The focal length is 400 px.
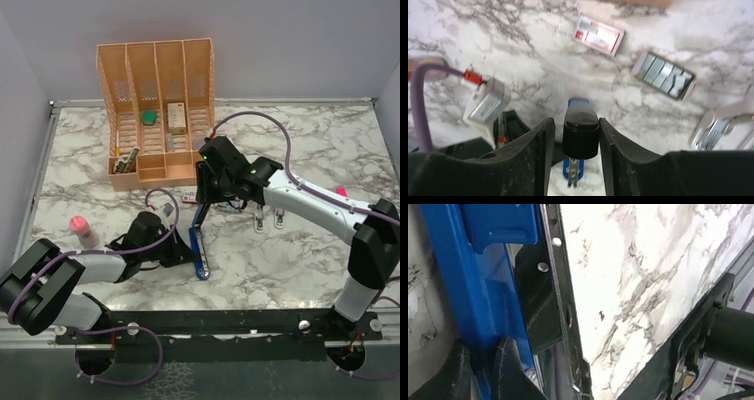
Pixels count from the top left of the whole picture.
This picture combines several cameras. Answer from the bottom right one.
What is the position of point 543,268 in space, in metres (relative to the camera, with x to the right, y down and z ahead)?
(-0.013, -0.011, 0.138)

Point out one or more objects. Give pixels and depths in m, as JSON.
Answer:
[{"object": "silver channel", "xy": [558, 255], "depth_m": 0.137}]

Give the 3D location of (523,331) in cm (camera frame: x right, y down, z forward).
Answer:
(-2.2, 1.1, 14.9)

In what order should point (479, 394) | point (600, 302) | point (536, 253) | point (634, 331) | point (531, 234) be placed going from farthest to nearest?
point (634, 331), point (600, 302), point (536, 253), point (531, 234), point (479, 394)

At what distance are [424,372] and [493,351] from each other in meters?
0.027

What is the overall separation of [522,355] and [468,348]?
28 millimetres

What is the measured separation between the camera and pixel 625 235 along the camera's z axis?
0.250 metres

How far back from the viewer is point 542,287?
142mm

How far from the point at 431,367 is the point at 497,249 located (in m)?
0.049

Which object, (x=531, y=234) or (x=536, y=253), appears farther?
(x=536, y=253)

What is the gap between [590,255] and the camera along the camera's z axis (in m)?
0.218

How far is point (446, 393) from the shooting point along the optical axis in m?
0.089

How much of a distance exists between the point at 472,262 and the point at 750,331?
1.337ft

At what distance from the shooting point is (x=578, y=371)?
0.170m

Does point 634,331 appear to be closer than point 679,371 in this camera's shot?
Yes

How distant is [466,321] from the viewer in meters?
0.127

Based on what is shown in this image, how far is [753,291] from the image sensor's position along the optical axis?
2.499 feet

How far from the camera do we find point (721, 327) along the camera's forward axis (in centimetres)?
48.0
